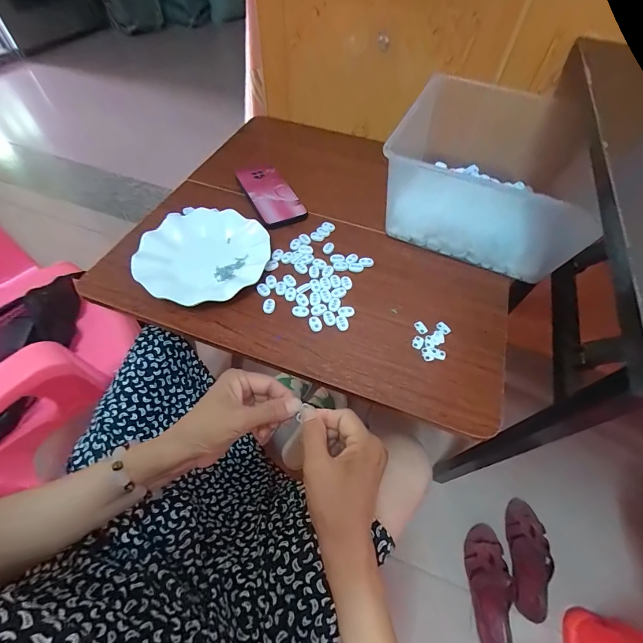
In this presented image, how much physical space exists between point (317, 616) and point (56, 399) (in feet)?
1.57

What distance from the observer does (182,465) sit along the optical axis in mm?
294

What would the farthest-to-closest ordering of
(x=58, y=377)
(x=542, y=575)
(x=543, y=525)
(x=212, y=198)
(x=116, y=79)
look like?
1. (x=116, y=79)
2. (x=543, y=525)
3. (x=542, y=575)
4. (x=212, y=198)
5. (x=58, y=377)

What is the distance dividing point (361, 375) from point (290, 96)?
0.80 m

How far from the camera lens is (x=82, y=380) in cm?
47.0

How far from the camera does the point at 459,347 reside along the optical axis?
1.408 feet

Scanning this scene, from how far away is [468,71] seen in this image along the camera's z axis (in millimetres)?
592

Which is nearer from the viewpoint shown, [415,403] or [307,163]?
[415,403]

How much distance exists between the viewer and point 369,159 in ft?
2.60

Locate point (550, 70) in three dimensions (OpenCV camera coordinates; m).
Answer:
(0.393, -0.430, 0.558)

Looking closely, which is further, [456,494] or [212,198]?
[456,494]

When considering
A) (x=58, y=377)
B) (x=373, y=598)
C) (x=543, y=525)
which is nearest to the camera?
(x=373, y=598)

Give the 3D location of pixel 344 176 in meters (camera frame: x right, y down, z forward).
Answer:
(0.057, -0.365, 0.819)

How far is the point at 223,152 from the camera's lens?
687mm

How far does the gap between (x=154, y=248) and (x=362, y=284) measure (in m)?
0.32

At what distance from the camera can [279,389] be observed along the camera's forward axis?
33.1cm

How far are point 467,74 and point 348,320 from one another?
20.68 inches

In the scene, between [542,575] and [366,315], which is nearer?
[366,315]

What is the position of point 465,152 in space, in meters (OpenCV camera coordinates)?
(0.308, -0.361, 0.696)

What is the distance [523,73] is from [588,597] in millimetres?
1051

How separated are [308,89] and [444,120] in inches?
16.27

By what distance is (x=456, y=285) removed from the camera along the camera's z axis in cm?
47.8

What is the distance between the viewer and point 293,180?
80.4 cm
